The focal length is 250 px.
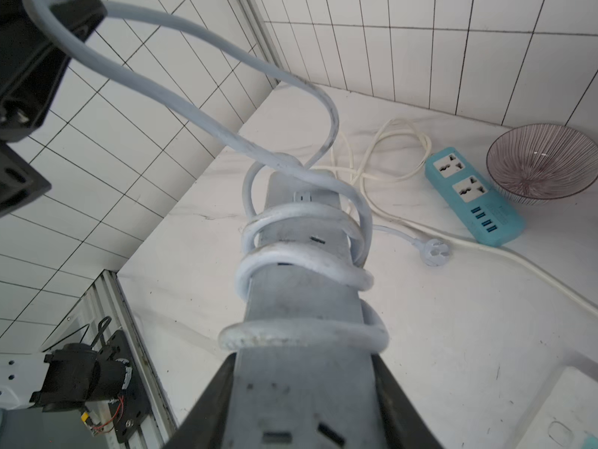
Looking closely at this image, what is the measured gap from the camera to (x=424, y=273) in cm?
37.3

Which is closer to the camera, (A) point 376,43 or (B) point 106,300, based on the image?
(A) point 376,43

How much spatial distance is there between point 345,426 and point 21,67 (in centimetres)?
18.3

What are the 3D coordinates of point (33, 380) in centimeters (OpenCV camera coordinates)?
(-39.5, 21.7, 37.7)

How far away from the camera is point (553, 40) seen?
0.999 feet

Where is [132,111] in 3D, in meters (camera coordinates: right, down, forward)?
(-0.375, -0.237, 0.570)

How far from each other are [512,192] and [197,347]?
1.792 feet

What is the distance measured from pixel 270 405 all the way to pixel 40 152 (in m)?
0.68

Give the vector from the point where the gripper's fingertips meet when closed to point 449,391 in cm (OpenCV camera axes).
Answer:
(18.3, 14.0, 20.9)

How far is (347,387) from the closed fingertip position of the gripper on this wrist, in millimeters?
25

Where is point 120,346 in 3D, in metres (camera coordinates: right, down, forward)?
(-0.368, 0.235, 0.522)

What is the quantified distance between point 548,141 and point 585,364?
0.26 metres

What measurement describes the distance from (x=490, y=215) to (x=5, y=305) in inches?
37.62

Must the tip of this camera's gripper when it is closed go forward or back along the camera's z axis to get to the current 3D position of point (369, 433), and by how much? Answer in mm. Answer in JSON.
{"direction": "back", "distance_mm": 29}

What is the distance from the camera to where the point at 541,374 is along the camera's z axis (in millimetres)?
280

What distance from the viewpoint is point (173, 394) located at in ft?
1.46

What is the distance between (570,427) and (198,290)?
0.55 metres

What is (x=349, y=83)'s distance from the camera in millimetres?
599

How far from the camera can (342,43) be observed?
1.733ft

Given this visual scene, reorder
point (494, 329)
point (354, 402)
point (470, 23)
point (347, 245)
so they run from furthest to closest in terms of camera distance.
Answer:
point (470, 23), point (494, 329), point (347, 245), point (354, 402)

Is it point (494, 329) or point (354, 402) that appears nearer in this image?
point (354, 402)

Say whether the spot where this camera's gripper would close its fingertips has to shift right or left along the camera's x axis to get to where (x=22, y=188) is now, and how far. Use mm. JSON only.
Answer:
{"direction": "left", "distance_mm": 146}

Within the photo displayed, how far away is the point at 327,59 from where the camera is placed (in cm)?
59.2

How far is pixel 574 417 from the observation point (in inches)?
9.46

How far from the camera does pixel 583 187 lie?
0.956 ft

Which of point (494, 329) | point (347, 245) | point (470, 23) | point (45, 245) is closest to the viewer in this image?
point (347, 245)

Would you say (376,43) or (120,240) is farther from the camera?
(120,240)
